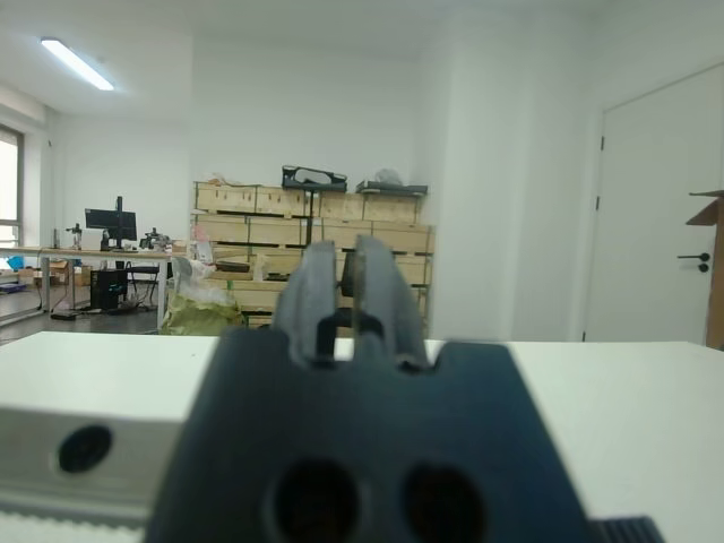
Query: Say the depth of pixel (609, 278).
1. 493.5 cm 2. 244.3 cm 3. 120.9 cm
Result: 2. 244.3 cm
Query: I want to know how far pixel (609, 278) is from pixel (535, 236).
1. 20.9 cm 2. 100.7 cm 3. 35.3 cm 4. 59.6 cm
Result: 4. 59.6 cm
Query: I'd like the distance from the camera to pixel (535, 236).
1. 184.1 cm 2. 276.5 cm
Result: 2. 276.5 cm
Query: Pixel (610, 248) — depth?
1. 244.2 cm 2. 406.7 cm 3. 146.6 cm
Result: 1. 244.2 cm
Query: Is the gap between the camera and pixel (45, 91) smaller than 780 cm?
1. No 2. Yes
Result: 2. Yes
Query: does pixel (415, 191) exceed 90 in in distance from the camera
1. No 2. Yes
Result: 2. Yes
